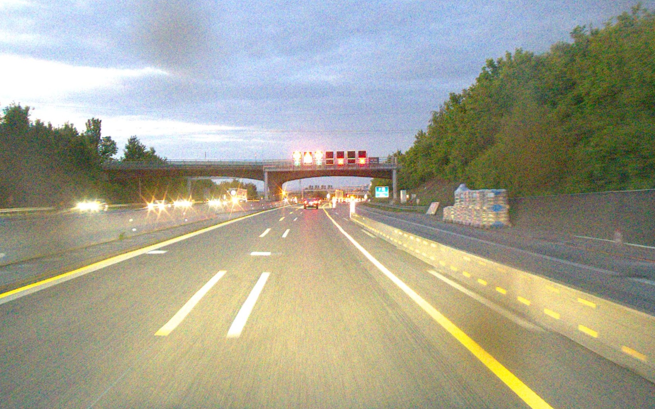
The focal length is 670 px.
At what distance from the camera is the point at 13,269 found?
13.1m

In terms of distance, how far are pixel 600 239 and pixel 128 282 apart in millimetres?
16705

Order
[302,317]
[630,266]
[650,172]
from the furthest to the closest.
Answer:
[650,172], [630,266], [302,317]

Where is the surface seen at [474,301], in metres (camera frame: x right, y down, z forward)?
(2.18, 1.37, 9.96)

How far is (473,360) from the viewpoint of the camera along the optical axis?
6471 millimetres

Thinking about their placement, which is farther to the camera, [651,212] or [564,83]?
[564,83]

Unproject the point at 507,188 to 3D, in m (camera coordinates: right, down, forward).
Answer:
(10.80, -0.93, 40.21)

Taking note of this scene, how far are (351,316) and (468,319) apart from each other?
1494 mm

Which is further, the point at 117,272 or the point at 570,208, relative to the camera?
the point at 570,208

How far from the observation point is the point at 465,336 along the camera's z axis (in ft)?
24.6

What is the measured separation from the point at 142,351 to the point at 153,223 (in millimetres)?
21127

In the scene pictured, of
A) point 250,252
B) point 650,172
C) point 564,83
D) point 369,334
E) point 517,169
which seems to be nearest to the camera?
point 369,334

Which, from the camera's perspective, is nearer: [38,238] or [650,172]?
[38,238]

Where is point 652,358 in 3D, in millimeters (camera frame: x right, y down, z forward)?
(2746, 1240, 5719)

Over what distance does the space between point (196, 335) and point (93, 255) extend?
32.5 ft

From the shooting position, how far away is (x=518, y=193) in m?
39.4

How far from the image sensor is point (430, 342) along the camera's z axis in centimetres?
712

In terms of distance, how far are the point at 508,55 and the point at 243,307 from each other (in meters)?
69.4

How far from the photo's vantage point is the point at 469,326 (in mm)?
8049

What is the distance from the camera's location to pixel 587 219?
80.0 feet

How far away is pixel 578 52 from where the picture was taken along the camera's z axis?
5212 centimetres

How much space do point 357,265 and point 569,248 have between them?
341 inches

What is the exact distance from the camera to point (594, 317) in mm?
6885
